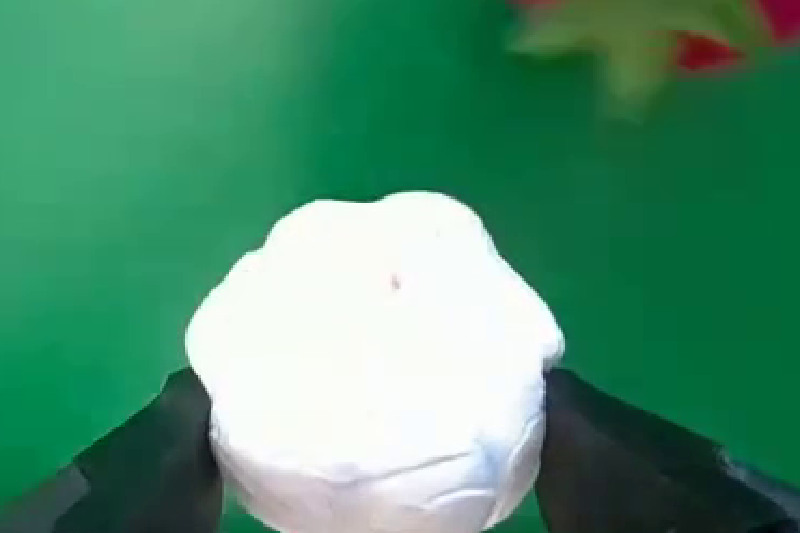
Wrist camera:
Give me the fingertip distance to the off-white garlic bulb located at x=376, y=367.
22mm
